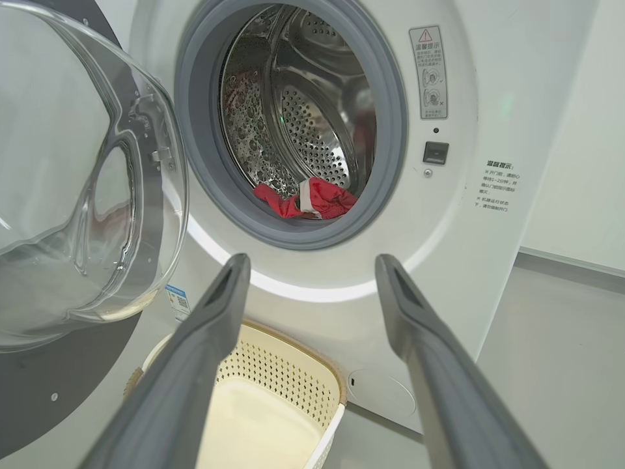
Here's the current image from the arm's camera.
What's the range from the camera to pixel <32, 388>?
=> 0.237 m
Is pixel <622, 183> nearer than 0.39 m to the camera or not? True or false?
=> False
